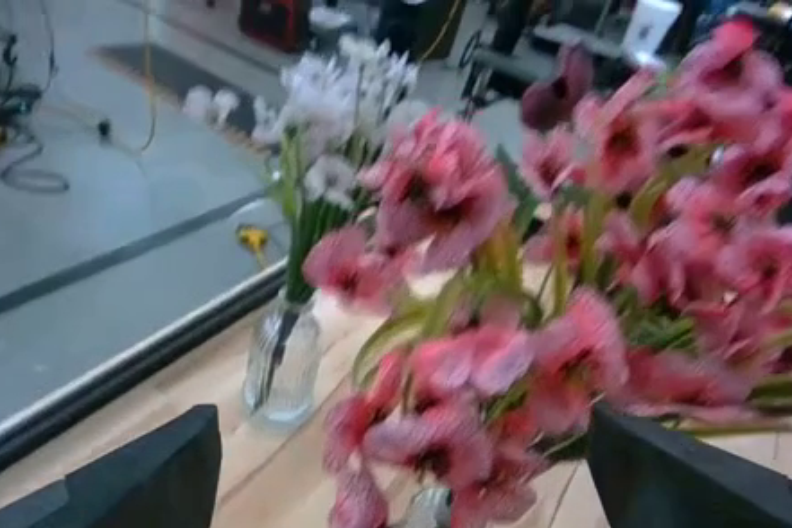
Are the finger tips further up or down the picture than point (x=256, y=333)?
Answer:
Down.
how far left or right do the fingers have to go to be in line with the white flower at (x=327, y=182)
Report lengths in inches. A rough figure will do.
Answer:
Left by 1 in.
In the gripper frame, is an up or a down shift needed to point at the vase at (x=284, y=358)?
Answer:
Down.
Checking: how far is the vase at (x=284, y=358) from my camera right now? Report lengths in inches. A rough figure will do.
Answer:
~19 in.
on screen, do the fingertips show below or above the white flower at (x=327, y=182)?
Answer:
Below.
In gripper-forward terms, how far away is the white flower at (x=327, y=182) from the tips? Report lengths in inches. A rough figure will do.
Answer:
~10 in.
